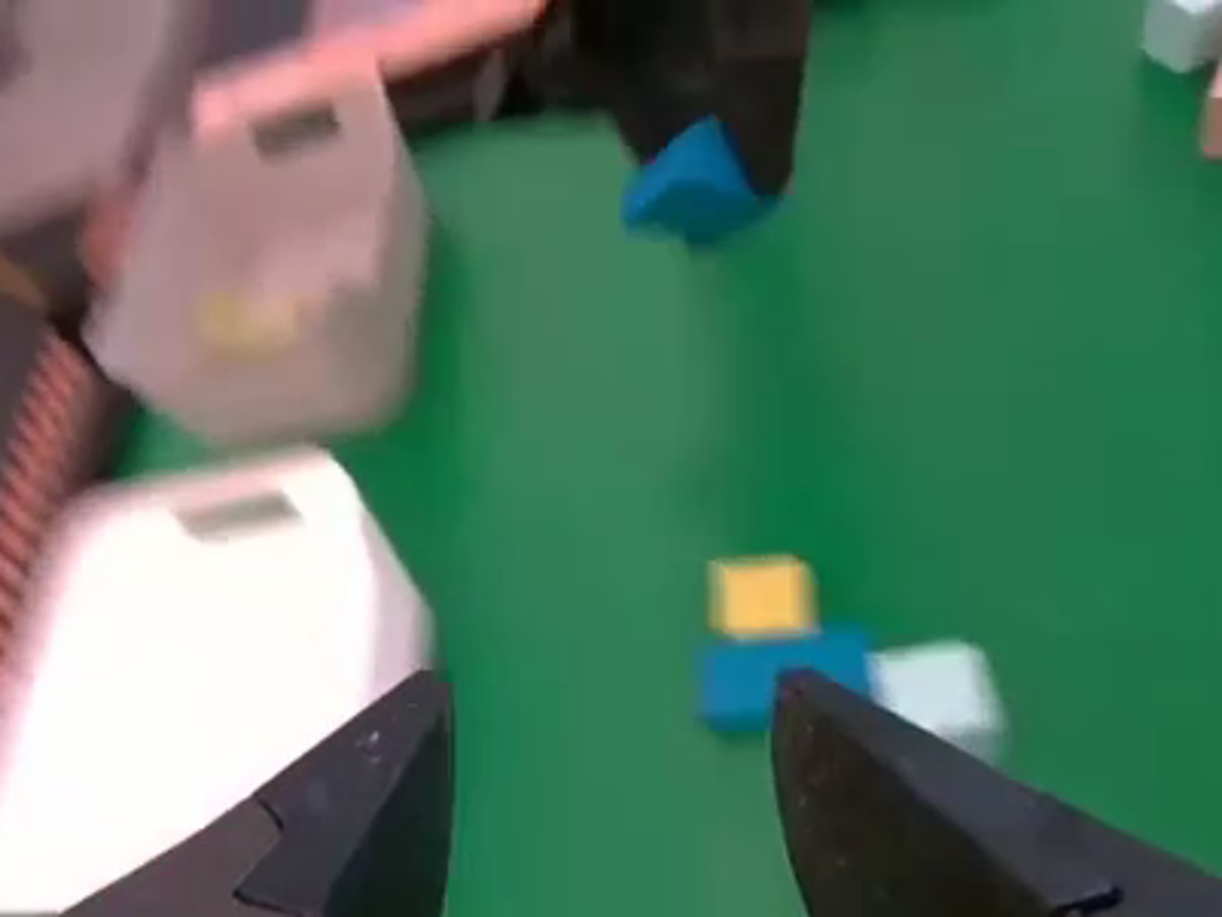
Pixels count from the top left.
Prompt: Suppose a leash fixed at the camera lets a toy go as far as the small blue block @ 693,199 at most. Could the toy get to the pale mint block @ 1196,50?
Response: no

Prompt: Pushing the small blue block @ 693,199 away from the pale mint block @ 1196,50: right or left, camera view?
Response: left

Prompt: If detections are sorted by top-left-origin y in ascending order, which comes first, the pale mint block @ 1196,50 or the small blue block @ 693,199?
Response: the pale mint block

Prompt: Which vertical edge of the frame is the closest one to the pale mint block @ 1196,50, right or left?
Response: right

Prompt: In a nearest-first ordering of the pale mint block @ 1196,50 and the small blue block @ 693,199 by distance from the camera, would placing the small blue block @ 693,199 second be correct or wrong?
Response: wrong

